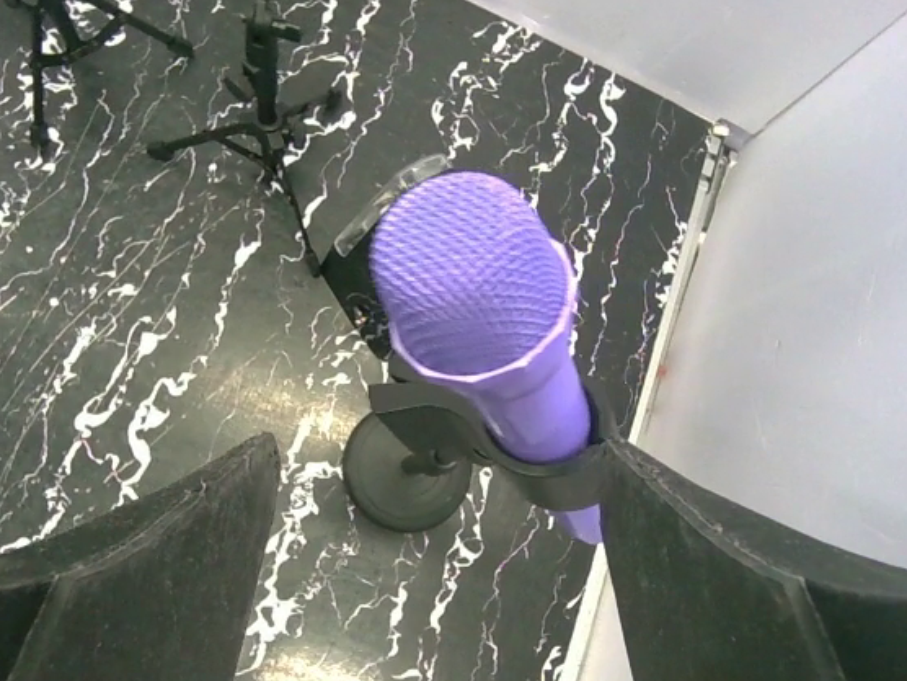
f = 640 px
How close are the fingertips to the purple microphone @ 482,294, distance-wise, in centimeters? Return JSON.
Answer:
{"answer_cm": 3.8}
